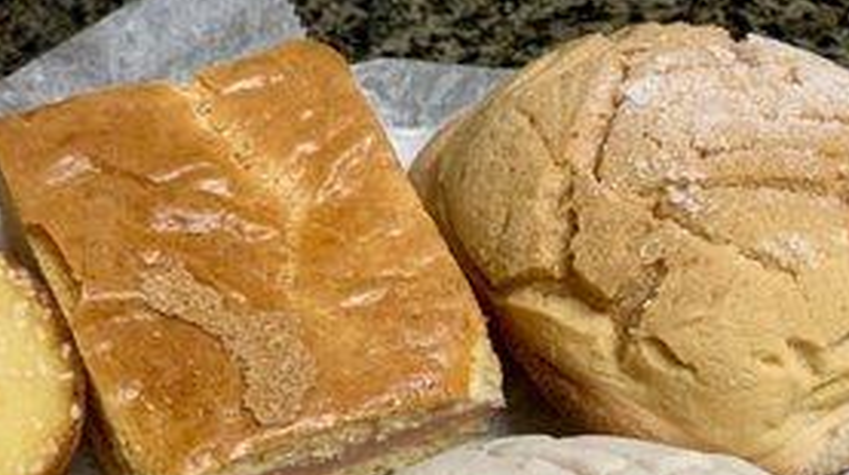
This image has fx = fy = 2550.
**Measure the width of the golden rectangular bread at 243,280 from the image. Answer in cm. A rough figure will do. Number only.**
8

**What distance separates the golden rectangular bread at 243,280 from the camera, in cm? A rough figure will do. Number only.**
47

